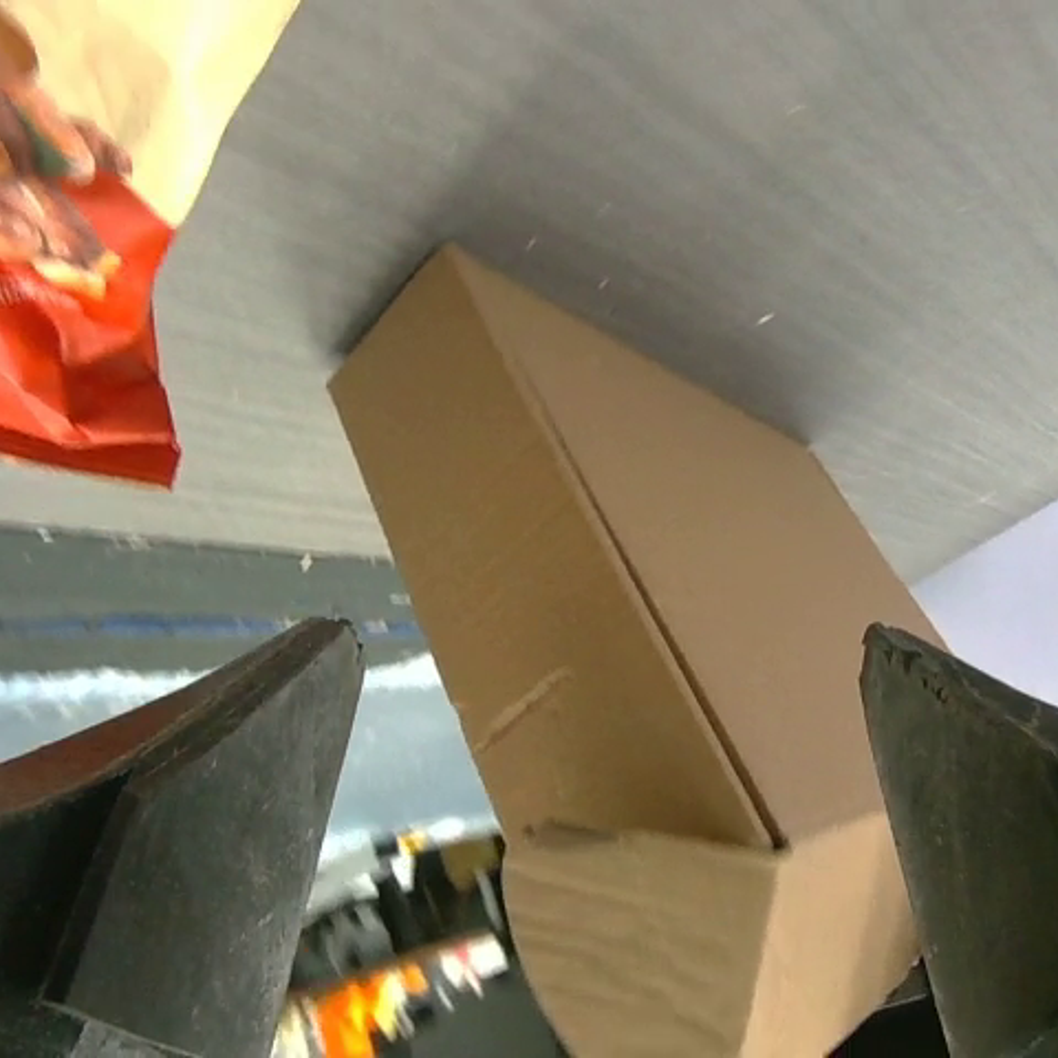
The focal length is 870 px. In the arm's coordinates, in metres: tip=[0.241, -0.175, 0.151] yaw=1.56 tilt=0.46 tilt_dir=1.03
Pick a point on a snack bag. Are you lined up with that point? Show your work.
Snack bag: at (76, 115)
Where the gripper would land: (385, 132)
Gap right in the picture ≈ -0.051 m
Gap up in the picture ≈ 0.049 m
Picture right, in the arm's axes = (cos(yaw), sin(yaw)) = (cos(1.56), sin(1.56)) = (0.011, 1.000)
Picture up, in the arm's axes = (-sin(yaw), cos(yaw)) = (-1.000, 0.011)
Move = gap right × picture right + gap up × picture up = -0.051 × (0.011, 1.000) + 0.049 × (-1.000, 0.011) = (-0.050, -0.050) m
New position = tip + move = (0.241, -0.175) + (-0.050, -0.050) = (0.191, -0.225) m
Length of the move = √((-0.050)² + (-0.050)²) = 0.071 m
Lined up (within 0.02 m)? 0.071 ≥ 0.02, so no
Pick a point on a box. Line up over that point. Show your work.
Box: at (649, 585)
Where the gripper would land: (385, 132)
Gap right in the picture ≈ 0.019 m
Gap up in the picture ≈ -0.041 m
Picture right, in the arm's axes = (cos(yaw), sin(yaw)) = (cos(1.56), sin(1.56)) = (0.011, 1.000)
Picture up, in the arm's axes = (-sin(yaw), cos(yaw)) = (-1.000, 0.011)
Move = gap right × picture right + gap up × picture up = 0.019 × (0.011, 1.000) + (-0.041) × (-1.000, 0.011) = (0.041, 0.019) m
New position = tip + move = (0.241, -0.175) + (0.041, 0.019) = (0.282, -0.156) m
Length of the move = √(0.041² + 0.019²) = 0.045 m
Already lined up (within 0.02 m)? 0.045 ≥ 0.02, so no
